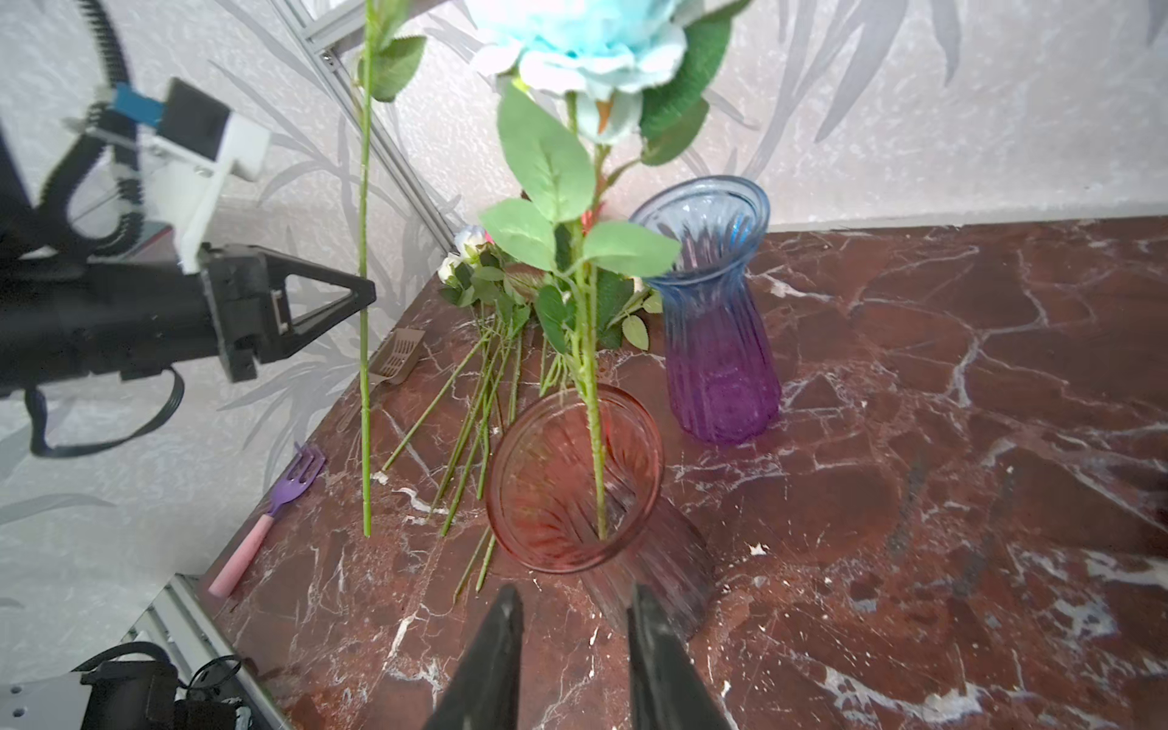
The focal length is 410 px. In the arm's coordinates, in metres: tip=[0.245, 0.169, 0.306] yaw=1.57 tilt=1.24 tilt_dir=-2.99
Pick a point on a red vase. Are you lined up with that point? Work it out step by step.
Red vase: pixel (541, 490)
Spot straight below the gripper: (726, 715)
Error right in the image ≈ -0.060 m
Error up in the image ≈ 0.088 m
Image right, in the arm's axes = (cos(yaw), sin(yaw)) = (cos(1.57), sin(1.57)) = (0.001, 1.000)
Image up, in the arm's axes = (-sin(yaw), cos(yaw)) = (-1.000, 0.001)
Move = error right × image right + error up × image up = -0.060 × (0.001, 1.000) + 0.088 × (-1.000, 0.001) = (-0.088, -0.060) m
Goal = tip + move = (0.245, 0.169) + (-0.088, -0.060) = (0.157, 0.109) m
Length of the move = √((-0.088)² + (-0.060)²) = 0.107 m
Lined up (within 0.02 m)? 0.107 ≥ 0.02, so no
